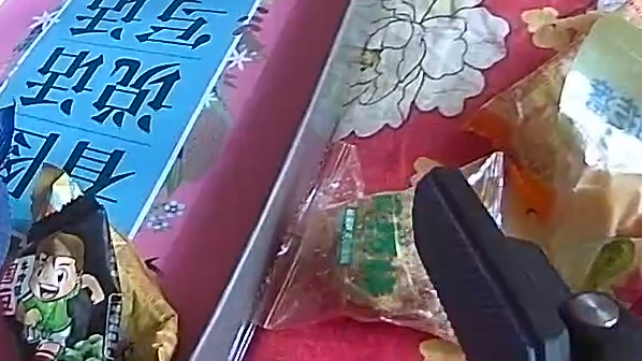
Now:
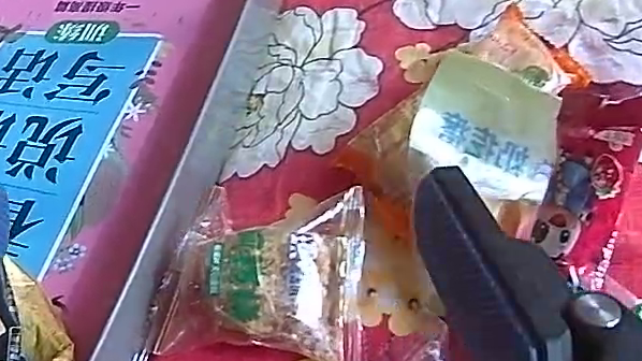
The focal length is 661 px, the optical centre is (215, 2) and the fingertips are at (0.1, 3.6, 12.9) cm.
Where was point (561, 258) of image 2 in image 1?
out of view
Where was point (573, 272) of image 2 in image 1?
out of view
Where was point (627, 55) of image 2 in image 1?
out of view
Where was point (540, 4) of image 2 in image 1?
out of view
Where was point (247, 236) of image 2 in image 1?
[383, 201]
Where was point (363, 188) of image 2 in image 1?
[503, 155]
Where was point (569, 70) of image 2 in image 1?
out of view
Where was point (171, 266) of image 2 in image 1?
[290, 230]
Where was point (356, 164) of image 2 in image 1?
[491, 129]
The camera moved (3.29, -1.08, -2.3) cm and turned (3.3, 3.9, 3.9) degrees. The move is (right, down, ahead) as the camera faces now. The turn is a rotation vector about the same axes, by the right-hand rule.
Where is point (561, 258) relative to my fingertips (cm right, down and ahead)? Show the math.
Same point in image 1: out of view, so can't triangulate
Depth by eye ≈ 16.7 cm
Right of the camera ≈ 10.3 cm
Down from the camera ≈ 7.6 cm
Offset = (right, down, depth) − fingertips = (10.3, 7.6, 16.7) − (0.1, 3.6, 12.9) = (10.2, 4.0, 3.8) cm
Between the fingers? no
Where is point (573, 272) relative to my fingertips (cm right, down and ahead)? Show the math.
Same point in image 1: out of view, so can't triangulate
Depth by eye ≈ 16.6 cm
Right of the camera ≈ 10.8 cm
Down from the camera ≈ 8.1 cm
Offset = (right, down, depth) − fingertips = (10.8, 8.1, 16.6) − (0.1, 3.6, 12.9) = (10.7, 4.5, 3.7) cm
Between the fingers? no
